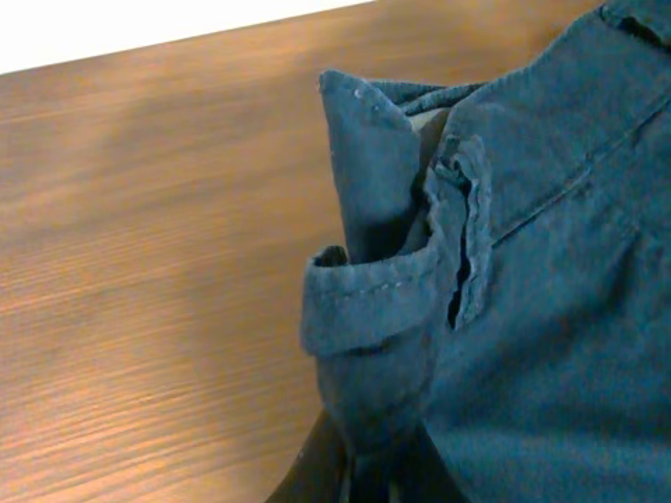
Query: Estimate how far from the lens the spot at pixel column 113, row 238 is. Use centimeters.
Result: 25 cm
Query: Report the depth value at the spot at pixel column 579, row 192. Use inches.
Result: 9 in
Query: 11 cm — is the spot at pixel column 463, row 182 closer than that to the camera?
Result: no
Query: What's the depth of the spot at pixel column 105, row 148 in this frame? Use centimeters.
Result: 27 cm
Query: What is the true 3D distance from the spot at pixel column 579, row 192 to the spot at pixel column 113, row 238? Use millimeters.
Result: 251 mm
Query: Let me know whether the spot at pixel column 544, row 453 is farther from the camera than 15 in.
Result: no
